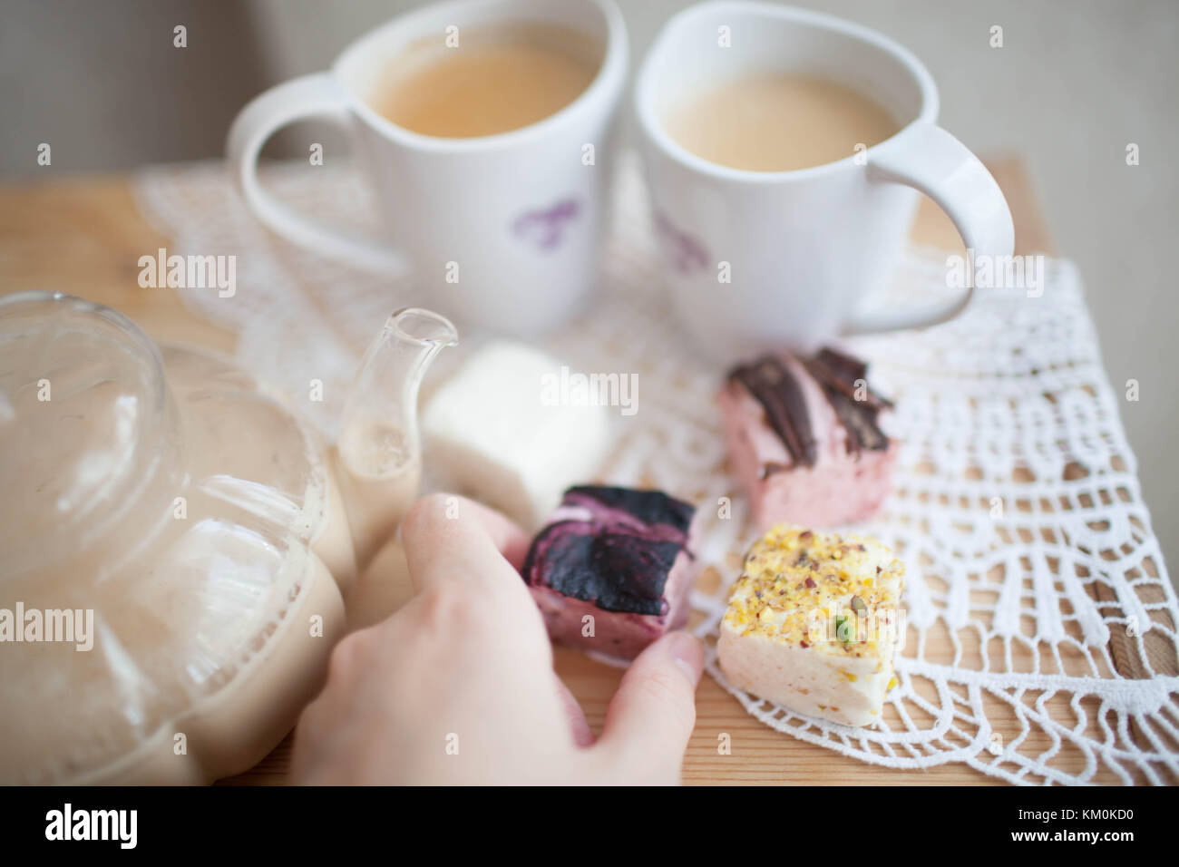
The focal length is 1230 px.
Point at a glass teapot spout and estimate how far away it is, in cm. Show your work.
Pixel: (387, 427)
Edges: (358, 566), (413, 306)
Size in pixels = sqrt((413 - 358)^2 + (566 - 306)^2) = 266 px
Physical size ≈ 6.1 cm
Distance = focal length * physical size / size in pixels = 1230 * 6.1 / 266 = 28.2 cm
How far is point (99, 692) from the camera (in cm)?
23.6
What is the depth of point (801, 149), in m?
0.304
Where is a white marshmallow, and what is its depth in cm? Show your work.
Pixel: (511, 433)
Edges: (441, 388), (588, 481)
Size in pixels = sqrt((588 - 441)^2 + (481 - 388)^2) = 174 px
Physical size ≈ 4.3 cm
Distance = focal length * physical size / size in pixels = 1230 * 4.3 / 174 = 30.4 cm
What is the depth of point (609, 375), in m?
0.346
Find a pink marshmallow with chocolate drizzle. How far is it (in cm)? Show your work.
Pixel: (808, 439)
Edges: (758, 359), (860, 519)
Size in pixels = sqrt((860 - 758)^2 + (519 - 359)^2) = 190 px
Physical size ≈ 4.6 cm
Distance = focal length * physical size / size in pixels = 1230 * 4.6 / 190 = 29.8 cm
